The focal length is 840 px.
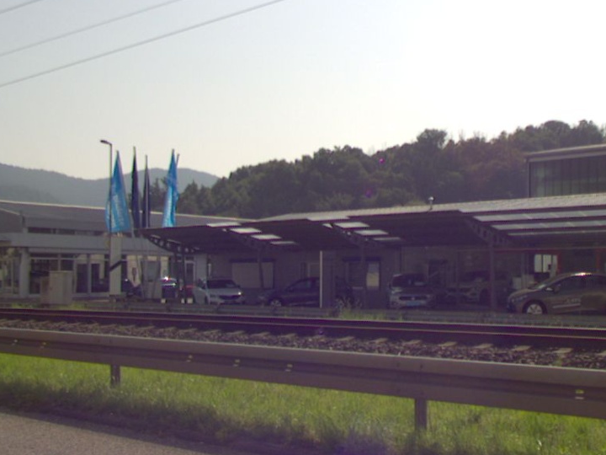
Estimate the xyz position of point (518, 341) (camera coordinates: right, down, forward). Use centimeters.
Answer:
(294, 151, 1127)

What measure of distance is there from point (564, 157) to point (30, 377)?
39578 mm

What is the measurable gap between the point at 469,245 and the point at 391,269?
4441 millimetres

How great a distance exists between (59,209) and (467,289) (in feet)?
129

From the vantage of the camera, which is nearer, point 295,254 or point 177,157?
point 295,254

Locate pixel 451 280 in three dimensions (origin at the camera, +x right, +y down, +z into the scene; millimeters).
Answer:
(7085, 2441, 39525)

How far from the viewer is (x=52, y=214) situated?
6079cm

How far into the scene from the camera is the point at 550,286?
91.8 ft

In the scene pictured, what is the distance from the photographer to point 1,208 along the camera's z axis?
59691 mm

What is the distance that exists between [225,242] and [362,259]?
7085 millimetres

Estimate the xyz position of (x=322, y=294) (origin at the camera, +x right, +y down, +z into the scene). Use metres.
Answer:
(0.82, 2.63, 33.68)

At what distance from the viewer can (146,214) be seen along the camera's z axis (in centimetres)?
4574

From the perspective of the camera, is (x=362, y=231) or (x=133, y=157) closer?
(x=362, y=231)

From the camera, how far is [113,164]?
44.5m

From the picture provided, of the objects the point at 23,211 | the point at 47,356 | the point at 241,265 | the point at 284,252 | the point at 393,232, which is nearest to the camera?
the point at 47,356

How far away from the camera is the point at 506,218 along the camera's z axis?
109 feet

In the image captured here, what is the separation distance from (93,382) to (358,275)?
95.9 ft

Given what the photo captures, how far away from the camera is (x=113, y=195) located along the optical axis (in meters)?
44.1

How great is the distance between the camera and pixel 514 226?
96.0 ft

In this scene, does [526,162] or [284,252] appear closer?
[284,252]

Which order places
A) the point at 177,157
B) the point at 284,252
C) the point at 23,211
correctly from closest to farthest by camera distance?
the point at 284,252 < the point at 177,157 < the point at 23,211

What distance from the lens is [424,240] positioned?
3436cm

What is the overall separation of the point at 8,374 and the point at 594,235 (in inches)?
960
